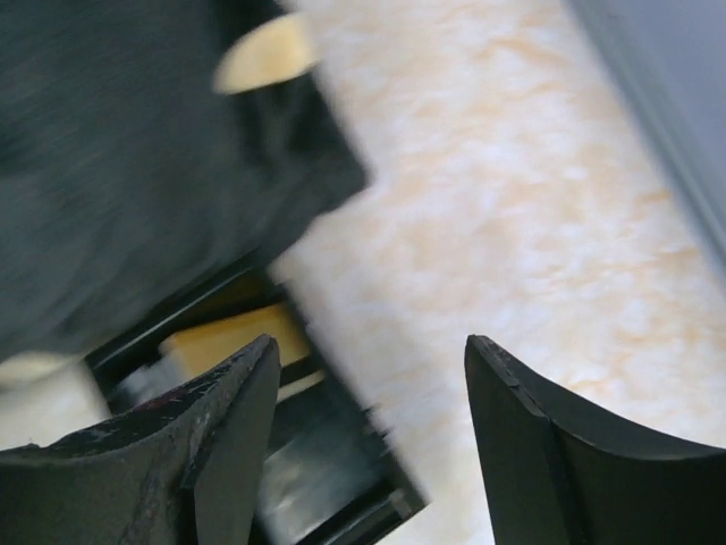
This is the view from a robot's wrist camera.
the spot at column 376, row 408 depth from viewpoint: 341 millimeters.
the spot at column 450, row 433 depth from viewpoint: 334 millimeters.
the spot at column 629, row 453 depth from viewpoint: 58 millimeters.
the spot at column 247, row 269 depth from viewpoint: 307 millimeters.
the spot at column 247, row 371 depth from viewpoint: 116 millimeters.
